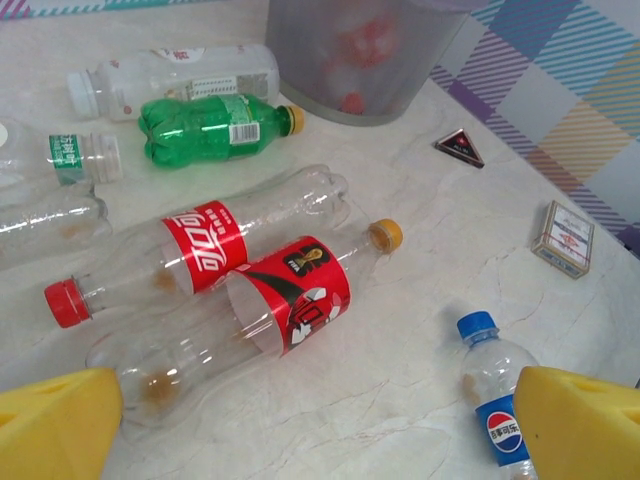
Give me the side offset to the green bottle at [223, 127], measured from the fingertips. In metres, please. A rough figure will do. Left: 0.08 metres
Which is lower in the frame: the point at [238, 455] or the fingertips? The point at [238, 455]
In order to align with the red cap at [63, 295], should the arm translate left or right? Left
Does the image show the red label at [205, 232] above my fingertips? Yes
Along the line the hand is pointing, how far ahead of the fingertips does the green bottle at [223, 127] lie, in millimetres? About 296 millimetres
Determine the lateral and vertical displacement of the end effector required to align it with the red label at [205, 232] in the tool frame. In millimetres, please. Left: 77 millimetres / down: 44 millimetres
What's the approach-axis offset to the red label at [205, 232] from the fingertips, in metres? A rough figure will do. About 0.18 metres
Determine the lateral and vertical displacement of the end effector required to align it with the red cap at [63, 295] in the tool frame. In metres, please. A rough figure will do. Left: 0.16 metres / down: 0.07 metres
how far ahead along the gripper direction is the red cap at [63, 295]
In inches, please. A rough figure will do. About 5 inches
